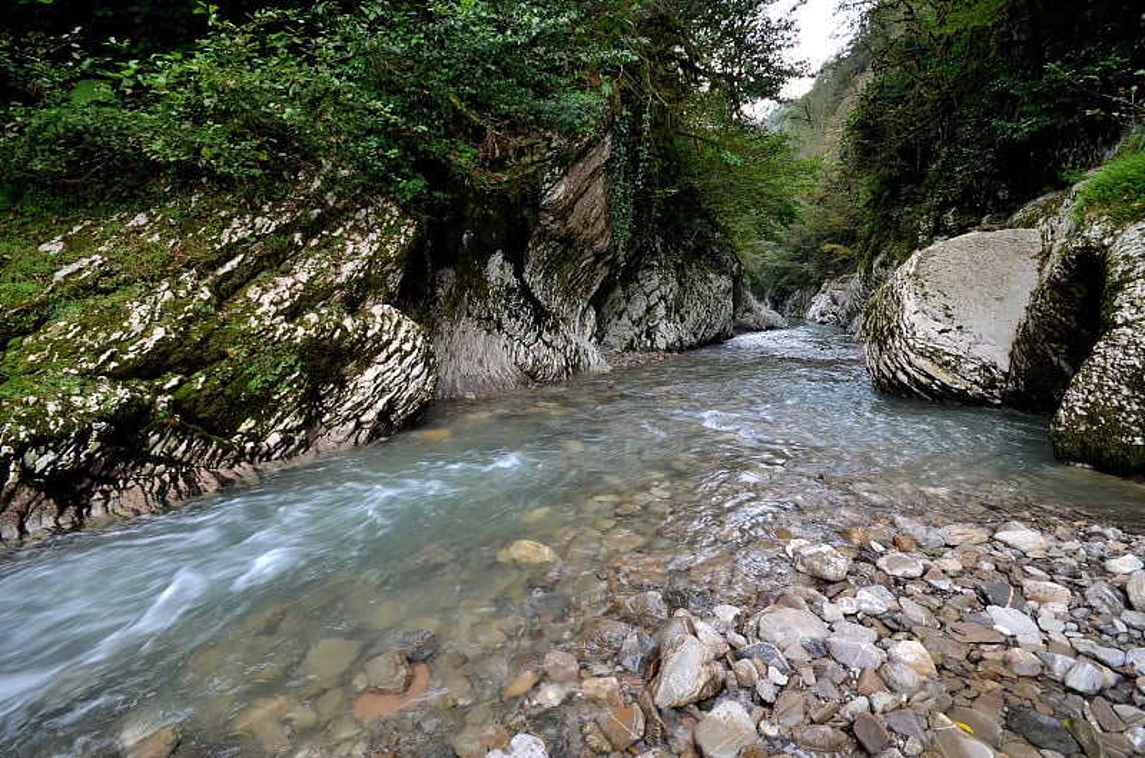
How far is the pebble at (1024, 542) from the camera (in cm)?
253.9
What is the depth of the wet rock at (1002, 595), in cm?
209.4
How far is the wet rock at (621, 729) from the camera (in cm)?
160.7
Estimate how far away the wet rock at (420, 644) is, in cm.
208.1
